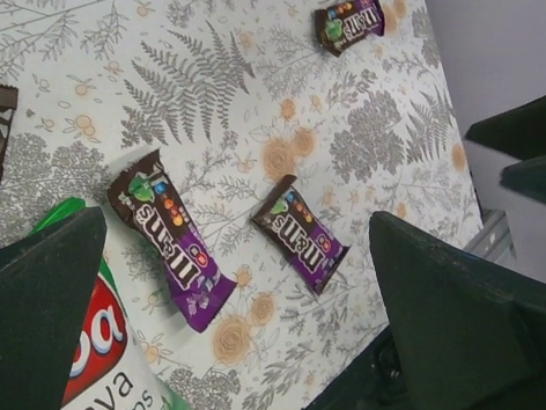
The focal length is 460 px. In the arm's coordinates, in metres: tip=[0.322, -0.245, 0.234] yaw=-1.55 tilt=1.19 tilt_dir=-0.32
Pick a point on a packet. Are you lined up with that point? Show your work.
Packet: pixel (286, 218)
Going straight down, the gripper lands at: (44, 233)
Error right in the image: about 0.210 m
Error up in the image: about 0.019 m
Image right, in the arm's axes = (cos(yaw), sin(yaw)) = (cos(-1.55), sin(-1.55)) = (0.021, -1.000)
Image up, in the arm's axes = (-sin(yaw), cos(yaw)) = (1.000, 0.021)
Move = error right * image right + error up * image up = 0.210 * (0.021, -1.000) + 0.019 * (1.000, 0.021) = (0.023, -0.210) m
New position = tip + move = (0.322, -0.245) + (0.023, -0.210) = (0.345, -0.455) m
Distance to move = sqrt(0.023^2 + (-0.210)^2) = 0.211 m
Lined up (within 0.02 m)? 0.211 >= 0.02, so no
